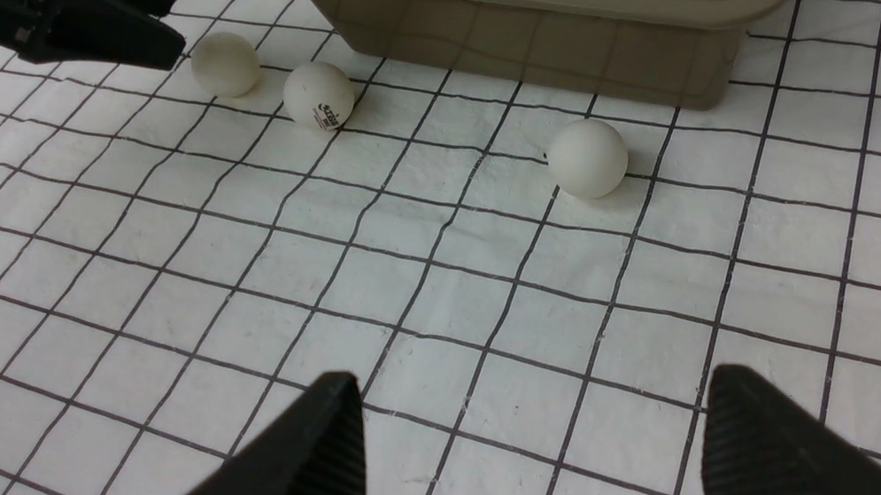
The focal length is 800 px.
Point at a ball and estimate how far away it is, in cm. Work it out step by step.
Location: (588, 155)
Edges: (570, 123), (605, 194)
Size in pixels = sqrt((605 - 570)^2 + (194 - 123)^2) = 79 px
Physical size: about 3.9 cm
Distance = focal length * physical size / size in pixels = 800 * 3.9 / 79 = 39.5 cm
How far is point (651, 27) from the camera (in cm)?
38.1
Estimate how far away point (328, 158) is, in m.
0.468
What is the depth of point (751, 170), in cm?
40.7
